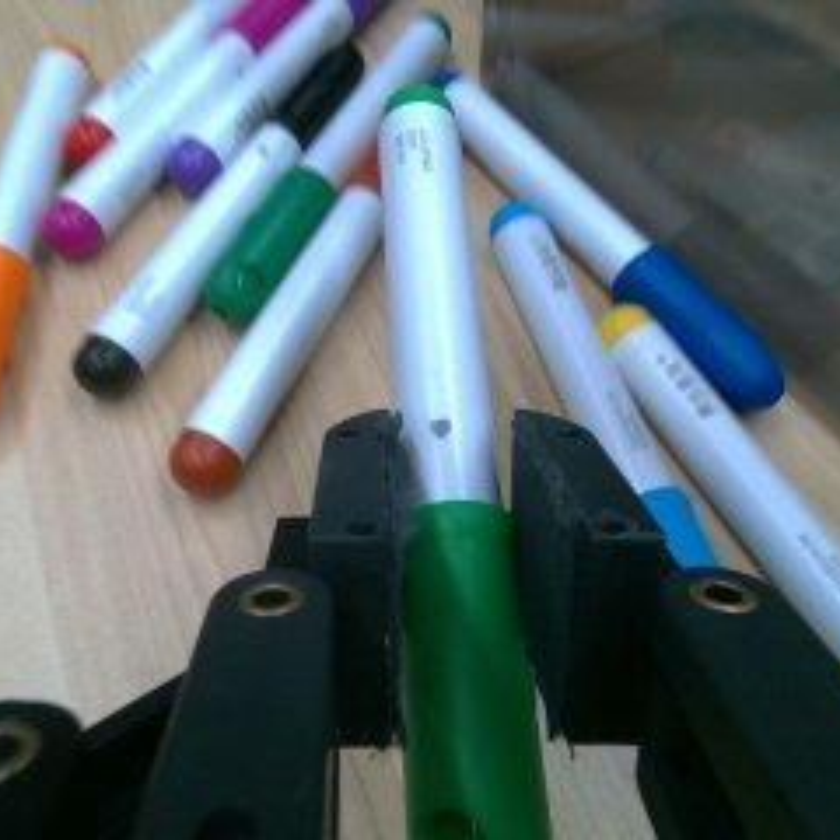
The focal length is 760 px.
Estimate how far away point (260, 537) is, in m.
0.16
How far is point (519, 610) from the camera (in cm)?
9.0
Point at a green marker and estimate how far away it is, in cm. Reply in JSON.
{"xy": [274, 232], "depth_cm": 18.8}
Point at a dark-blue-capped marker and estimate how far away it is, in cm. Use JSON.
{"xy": [642, 271], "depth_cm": 18.6}
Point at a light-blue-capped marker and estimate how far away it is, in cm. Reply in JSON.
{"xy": [579, 362], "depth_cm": 17.1}
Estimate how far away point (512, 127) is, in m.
0.22
